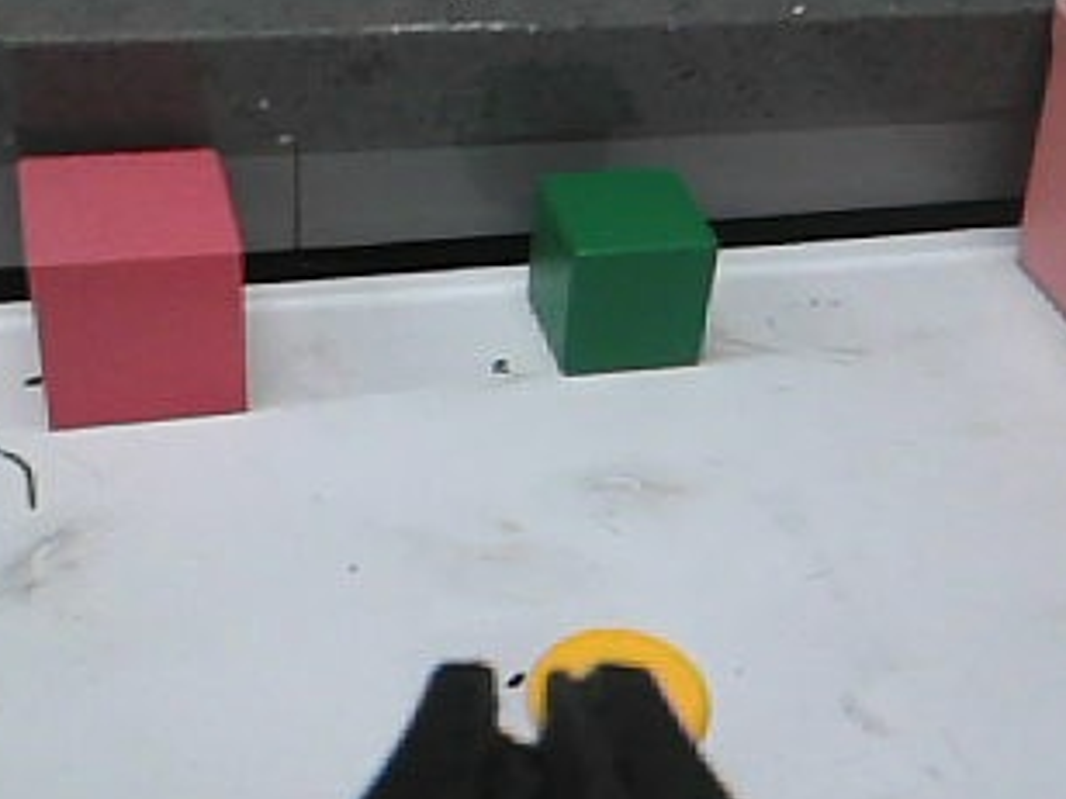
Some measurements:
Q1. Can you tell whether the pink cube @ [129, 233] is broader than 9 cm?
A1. No

